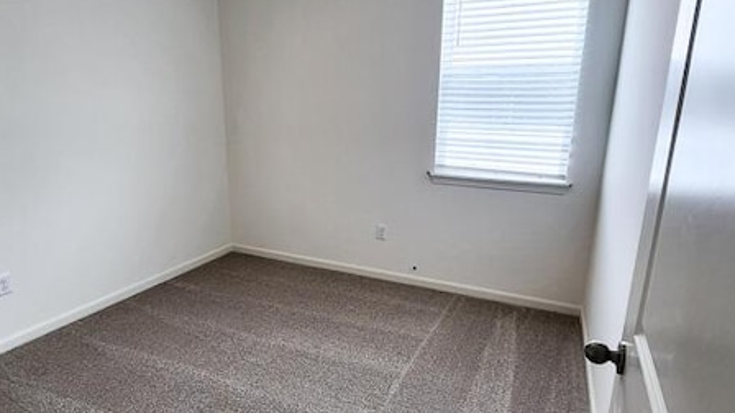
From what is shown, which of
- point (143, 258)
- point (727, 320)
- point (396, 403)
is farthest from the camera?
point (143, 258)

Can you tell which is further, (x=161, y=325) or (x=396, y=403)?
(x=161, y=325)

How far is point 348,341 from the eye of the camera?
256cm

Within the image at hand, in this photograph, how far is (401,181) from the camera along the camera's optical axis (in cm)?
323

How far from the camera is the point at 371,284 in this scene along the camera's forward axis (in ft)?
11.0

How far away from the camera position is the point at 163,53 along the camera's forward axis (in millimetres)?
3059

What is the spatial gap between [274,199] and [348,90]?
3.73 ft

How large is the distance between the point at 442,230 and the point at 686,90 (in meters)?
2.48

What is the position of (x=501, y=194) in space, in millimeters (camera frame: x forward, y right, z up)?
(2959, 888, 81)

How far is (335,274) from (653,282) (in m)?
2.90

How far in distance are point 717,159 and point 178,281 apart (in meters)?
3.43

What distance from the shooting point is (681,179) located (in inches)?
27.2

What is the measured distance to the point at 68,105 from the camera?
2510 millimetres

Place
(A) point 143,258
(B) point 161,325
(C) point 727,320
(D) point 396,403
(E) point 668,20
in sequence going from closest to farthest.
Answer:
(C) point 727,320
(E) point 668,20
(D) point 396,403
(B) point 161,325
(A) point 143,258

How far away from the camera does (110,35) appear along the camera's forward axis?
2.69 meters

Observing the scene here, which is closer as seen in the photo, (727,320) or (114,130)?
(727,320)

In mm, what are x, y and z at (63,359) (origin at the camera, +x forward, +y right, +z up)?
(2263, -1648, -829)

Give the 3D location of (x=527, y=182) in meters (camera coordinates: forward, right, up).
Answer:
(2.85, 1.02, 0.15)

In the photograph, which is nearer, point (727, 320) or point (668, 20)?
point (727, 320)

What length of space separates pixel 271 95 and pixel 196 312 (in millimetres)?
1779

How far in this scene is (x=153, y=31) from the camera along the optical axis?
2.96 meters

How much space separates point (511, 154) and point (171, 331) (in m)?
2.42

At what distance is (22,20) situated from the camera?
223cm
